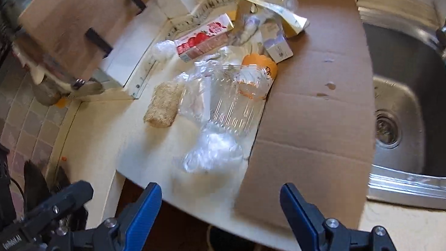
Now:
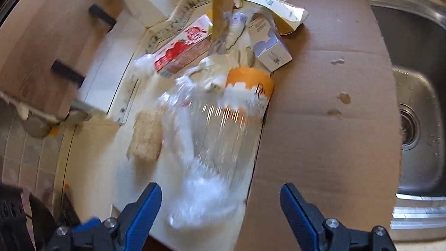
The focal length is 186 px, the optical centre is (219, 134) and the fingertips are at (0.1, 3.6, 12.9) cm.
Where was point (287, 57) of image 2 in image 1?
[290, 53]
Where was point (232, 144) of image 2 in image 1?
[242, 110]
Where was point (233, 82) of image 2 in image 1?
[248, 64]
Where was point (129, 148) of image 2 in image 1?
[147, 112]
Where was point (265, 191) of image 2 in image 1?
[265, 149]
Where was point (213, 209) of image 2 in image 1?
[224, 156]
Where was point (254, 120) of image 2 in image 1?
[261, 94]
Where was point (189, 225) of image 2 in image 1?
[203, 167]
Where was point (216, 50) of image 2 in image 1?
[232, 44]
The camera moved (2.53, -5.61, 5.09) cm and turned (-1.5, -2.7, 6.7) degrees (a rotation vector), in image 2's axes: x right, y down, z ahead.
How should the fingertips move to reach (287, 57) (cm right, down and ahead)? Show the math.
In image 1: (290, 53)
Lens distortion: too large to triangulate
Depth ≈ 20.6 cm
Right of the camera ≈ 8.5 cm
Down from the camera ≈ -9.6 cm
Offset = (right, down, depth) − fingertips = (8.5, -9.6, 20.6) − (0.1, 3.6, 12.9) = (8.4, -13.2, 7.7) cm
Would closing now pinch that exact spot? no
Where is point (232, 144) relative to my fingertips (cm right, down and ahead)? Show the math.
In image 1: (242, 110)
Lens distortion: small
Without the rotation = (242, 110) rotated by (1.5, 2.7, -6.7) degrees = (248, 102)
Shift in y = 102 − 144 = -42 px
Pixels from centre = 102 − 134 = -32 px
Depth = (focal length × move down − pixels from centre × move ahead) ÷ shift = (186 × (-5.61) − (-32) × 5.09) ÷ (-42) = (-1043.46 − (-162.88)) ÷ (-42) = -880.58 ÷ (-42) = 21.0 cm
Right of the camera = (x − centre x) × depth ÷ focal length = (232 − 219) × 21.0 ÷ 186 = 1.5 cm
Down from the camera = (y − centre y) × depth ÷ focal length = (144 − 134) × 21.0 ÷ 186 = 1.1 cm
Offset = (right, down, depth) − fingertips = (1.5, 1.1, 21.0) − (0.1, 3.6, 12.9) = (1.4, -2.5, 8.1) cm
Would closing now pinch that exact spot? no
